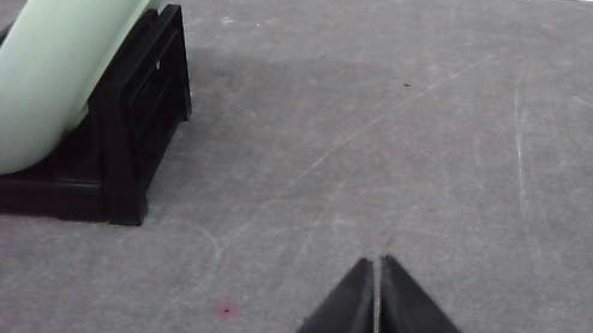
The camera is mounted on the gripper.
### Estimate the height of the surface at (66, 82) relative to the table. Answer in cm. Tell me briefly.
It's 9.5 cm up.

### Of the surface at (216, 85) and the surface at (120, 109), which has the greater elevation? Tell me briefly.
The surface at (120, 109) is higher.

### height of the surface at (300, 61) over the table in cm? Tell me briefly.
It's 0.0 cm up.

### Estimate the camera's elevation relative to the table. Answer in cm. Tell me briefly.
The camera is at 20.7 cm.

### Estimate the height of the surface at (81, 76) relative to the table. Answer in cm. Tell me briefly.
It's 9.5 cm up.

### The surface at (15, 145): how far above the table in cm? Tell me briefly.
Its height is 6.6 cm.

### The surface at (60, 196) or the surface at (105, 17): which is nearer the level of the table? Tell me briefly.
The surface at (60, 196) is lower.

